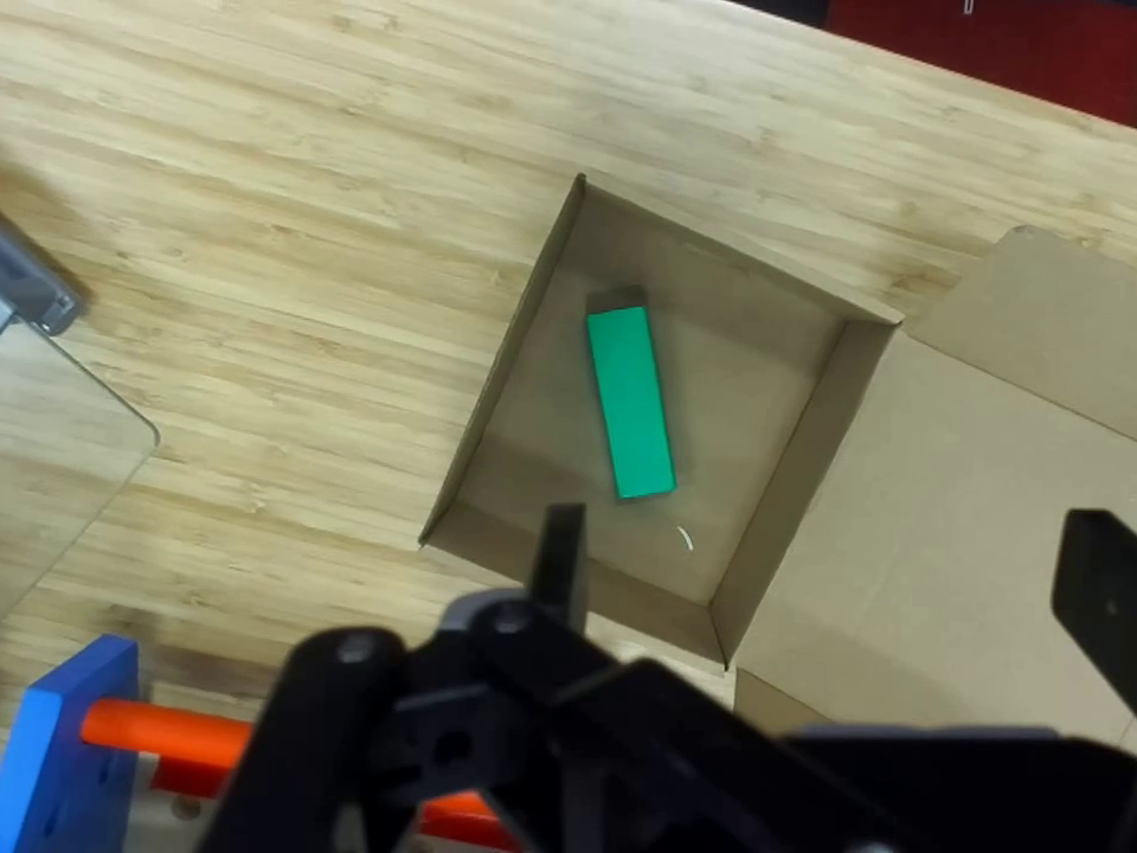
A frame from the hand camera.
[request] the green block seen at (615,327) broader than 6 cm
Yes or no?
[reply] No
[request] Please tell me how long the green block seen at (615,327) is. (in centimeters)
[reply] 9.0 cm, roughly.
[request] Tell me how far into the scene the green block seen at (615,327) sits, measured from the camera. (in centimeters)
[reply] Roughly 40.5 cm from the viewpoint.
